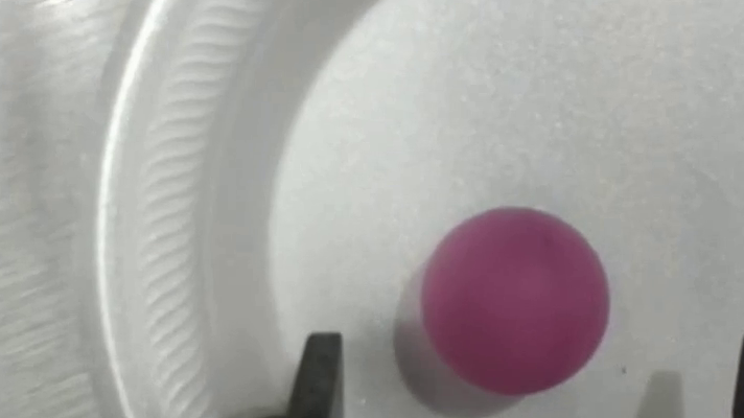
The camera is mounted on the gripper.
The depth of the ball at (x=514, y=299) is 14.8cm.
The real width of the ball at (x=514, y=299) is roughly 3.8cm.
